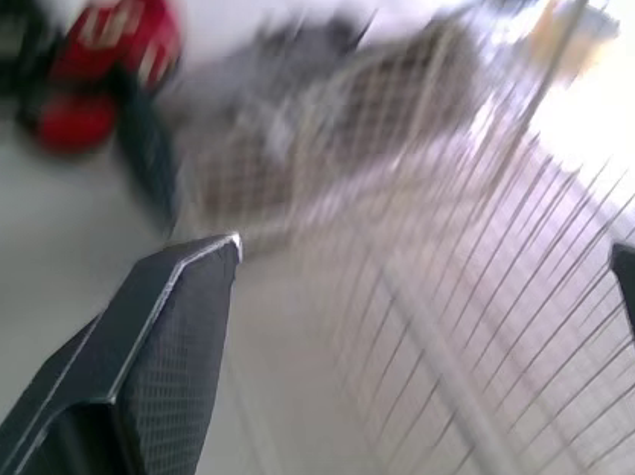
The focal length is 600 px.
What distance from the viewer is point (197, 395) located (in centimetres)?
8.4

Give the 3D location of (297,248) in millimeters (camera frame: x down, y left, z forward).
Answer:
(6, 12, 368)

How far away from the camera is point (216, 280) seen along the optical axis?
0.094m

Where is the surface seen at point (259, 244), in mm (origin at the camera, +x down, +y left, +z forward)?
(4, 35, 364)

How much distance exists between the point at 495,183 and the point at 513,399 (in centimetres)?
15.1

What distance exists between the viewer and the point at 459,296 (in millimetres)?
365

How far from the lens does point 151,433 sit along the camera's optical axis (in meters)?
0.069

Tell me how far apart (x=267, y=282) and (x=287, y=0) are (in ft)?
0.980

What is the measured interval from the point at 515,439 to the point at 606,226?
0.166 meters

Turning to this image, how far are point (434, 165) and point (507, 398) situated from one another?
0.519 feet

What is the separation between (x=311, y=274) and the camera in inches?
14.14

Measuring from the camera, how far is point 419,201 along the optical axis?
0.400m

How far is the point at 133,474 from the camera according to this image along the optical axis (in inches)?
2.61

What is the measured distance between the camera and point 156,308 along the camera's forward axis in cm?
7.2

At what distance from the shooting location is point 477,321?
356mm

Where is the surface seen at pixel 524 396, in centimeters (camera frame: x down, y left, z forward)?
(9.1, -11.8, 33.2)
